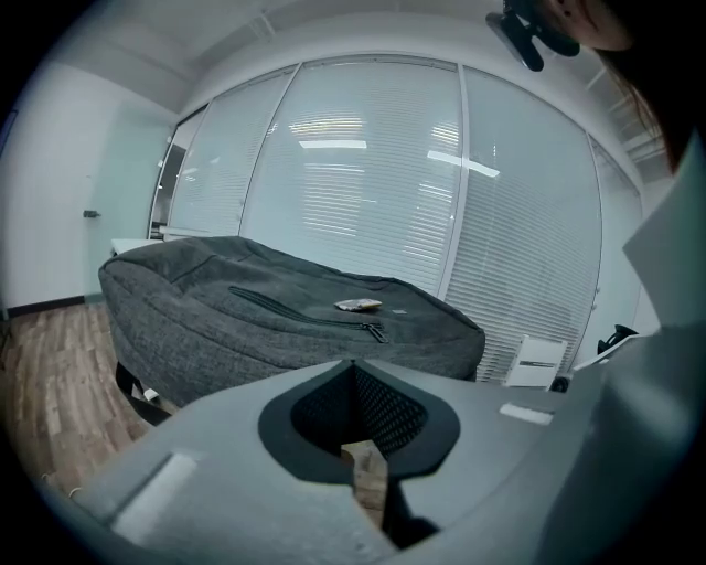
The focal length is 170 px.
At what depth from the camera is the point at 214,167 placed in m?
0.887

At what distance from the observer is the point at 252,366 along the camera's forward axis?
0.282 ft

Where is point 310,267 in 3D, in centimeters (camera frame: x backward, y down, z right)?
(-34.9, -2.6, -9.2)

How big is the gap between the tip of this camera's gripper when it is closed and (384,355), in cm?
3.5

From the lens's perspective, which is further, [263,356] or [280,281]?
[280,281]

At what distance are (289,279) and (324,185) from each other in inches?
25.84

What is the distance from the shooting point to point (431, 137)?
24.28 inches

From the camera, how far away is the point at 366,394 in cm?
8.5

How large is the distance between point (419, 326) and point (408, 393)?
0.166m

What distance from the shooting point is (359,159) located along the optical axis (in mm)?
697

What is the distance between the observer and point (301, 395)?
0.205ft

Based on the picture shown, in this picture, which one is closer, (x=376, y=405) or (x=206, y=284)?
(x=376, y=405)

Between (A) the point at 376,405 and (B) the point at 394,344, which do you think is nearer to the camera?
(A) the point at 376,405

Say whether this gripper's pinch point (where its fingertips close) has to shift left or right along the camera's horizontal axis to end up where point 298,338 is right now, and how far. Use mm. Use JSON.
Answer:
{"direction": "left", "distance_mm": 51}

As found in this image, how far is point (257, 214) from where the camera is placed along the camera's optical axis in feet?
2.719

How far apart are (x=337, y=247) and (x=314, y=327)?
641mm

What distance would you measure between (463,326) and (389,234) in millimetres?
564

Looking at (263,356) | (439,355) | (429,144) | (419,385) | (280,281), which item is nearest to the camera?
(419,385)

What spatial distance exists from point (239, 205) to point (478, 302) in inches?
54.09

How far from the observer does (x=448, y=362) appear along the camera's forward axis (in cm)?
12.6

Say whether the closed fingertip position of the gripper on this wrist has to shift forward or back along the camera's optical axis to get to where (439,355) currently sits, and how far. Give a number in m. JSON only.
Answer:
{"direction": "forward", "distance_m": 0.030}

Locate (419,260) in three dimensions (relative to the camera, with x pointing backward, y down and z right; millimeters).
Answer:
(-691, -81, 288)

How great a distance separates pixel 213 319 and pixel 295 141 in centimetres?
106.2

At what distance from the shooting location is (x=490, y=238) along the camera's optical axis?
2.003ft

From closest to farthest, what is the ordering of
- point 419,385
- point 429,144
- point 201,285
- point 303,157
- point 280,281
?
point 419,385 → point 201,285 → point 280,281 → point 429,144 → point 303,157

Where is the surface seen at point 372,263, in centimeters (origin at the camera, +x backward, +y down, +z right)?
(-73.3, -7.4, 8.4)

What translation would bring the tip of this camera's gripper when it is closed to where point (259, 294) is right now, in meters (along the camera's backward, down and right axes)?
(-0.042, -0.039, -0.101)
